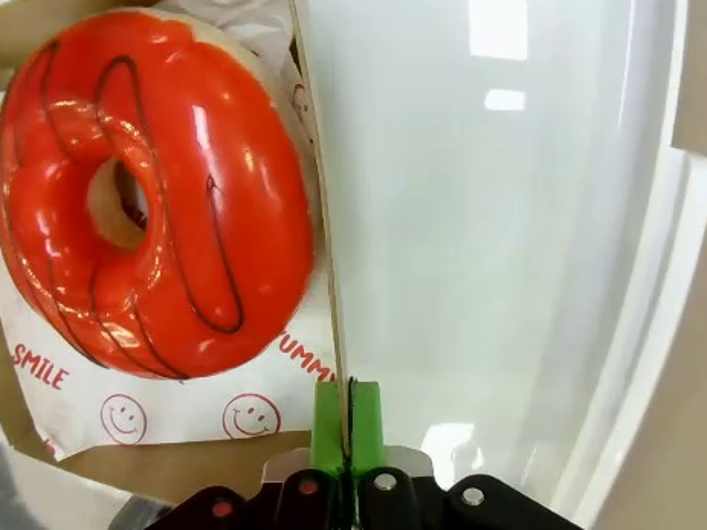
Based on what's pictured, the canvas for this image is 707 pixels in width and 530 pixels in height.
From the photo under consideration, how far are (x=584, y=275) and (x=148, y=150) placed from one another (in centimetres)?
13.3

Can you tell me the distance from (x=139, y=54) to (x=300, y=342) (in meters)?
0.079

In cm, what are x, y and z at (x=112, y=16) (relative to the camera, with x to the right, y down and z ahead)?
(-4.9, -5.1, 9.8)

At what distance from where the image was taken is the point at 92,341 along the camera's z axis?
117 mm

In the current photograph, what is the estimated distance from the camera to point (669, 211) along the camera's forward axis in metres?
0.139

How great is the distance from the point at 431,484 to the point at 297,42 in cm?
9.5

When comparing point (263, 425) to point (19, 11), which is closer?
point (19, 11)

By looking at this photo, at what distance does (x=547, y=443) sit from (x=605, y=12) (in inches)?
5.68

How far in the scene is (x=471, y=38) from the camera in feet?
0.496

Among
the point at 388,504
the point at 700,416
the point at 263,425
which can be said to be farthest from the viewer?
the point at 700,416

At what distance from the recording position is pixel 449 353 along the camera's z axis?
0.609 ft

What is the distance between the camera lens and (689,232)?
5.41 inches

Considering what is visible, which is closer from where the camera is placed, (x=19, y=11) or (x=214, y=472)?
(x=19, y=11)

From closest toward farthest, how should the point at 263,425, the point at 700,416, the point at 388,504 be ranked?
1. the point at 388,504
2. the point at 263,425
3. the point at 700,416

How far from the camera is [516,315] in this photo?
0.176m

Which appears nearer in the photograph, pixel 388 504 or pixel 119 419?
pixel 388 504

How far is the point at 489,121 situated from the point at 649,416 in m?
0.125

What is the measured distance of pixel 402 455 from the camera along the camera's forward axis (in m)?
0.116

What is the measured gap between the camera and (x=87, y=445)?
0.517 ft

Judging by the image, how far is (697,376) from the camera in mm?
175

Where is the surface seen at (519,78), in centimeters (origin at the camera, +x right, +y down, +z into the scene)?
(5.0, -5.4, 15.2)

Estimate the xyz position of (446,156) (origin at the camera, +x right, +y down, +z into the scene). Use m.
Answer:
(0.029, -0.033, 0.165)

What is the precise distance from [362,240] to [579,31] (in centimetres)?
9.5
